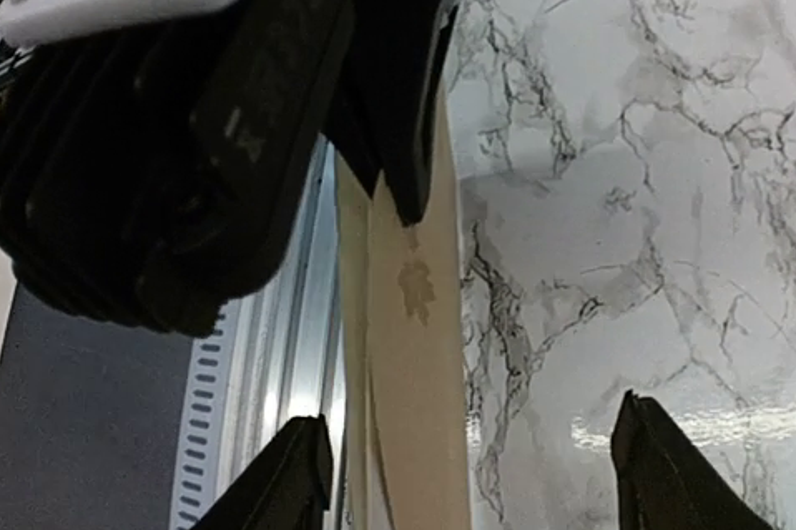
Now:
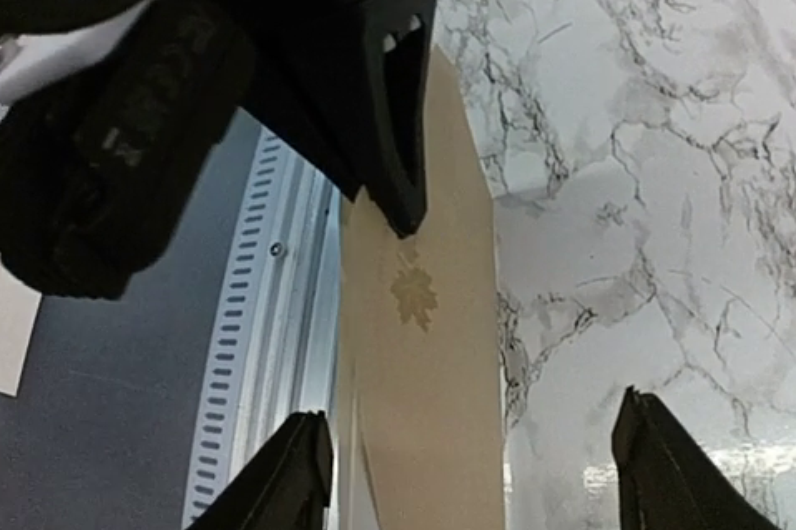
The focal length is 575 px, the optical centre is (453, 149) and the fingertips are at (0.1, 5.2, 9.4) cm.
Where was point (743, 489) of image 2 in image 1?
[743, 488]
